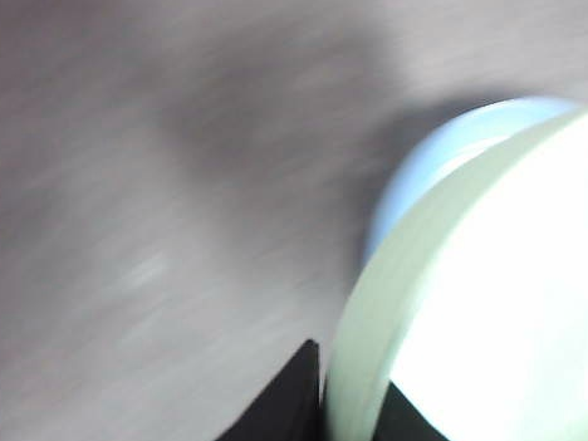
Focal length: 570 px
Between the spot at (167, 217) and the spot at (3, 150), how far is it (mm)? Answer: My estimate is 76 millimeters.
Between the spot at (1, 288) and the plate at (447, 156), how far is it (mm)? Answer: My estimate is 231 millimeters.
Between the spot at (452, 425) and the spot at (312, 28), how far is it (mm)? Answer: My estimate is 235 millimeters.
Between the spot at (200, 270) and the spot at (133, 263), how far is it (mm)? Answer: My estimate is 31 millimeters.
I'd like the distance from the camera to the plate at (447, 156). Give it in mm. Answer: Maybe 317 millimeters.
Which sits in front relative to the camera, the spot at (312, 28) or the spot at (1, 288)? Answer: Closer: the spot at (1, 288)
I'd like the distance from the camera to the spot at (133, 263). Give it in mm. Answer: 275 millimeters, roughly.
